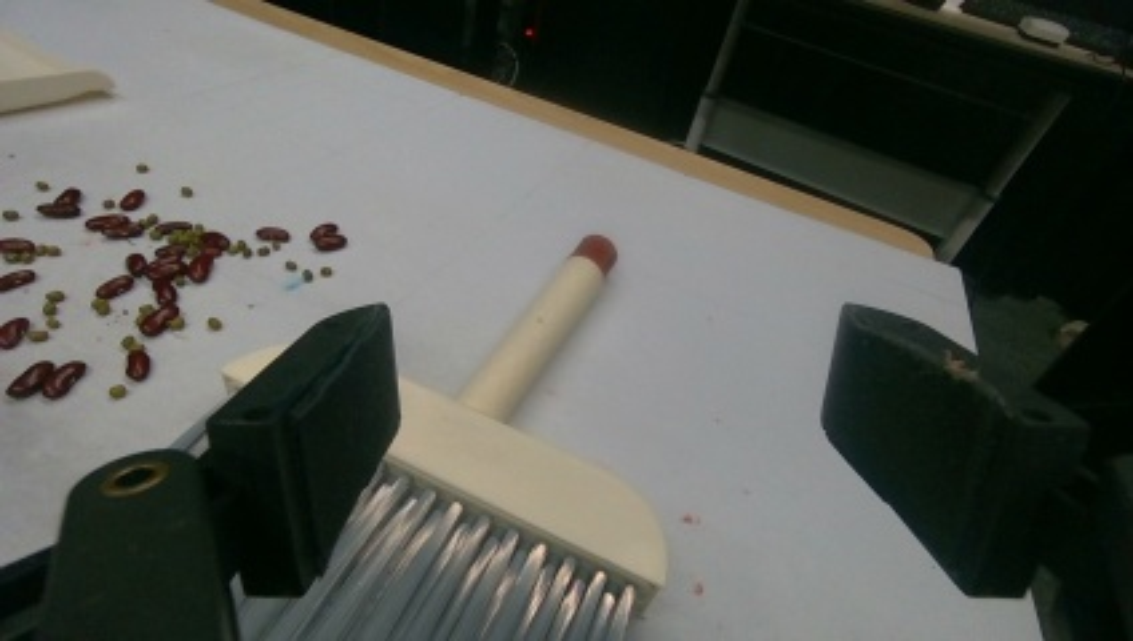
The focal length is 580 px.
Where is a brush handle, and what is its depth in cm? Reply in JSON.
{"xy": [493, 393], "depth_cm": 22.6}
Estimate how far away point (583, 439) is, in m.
0.23
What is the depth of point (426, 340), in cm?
25.6
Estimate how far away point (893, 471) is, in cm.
8.3
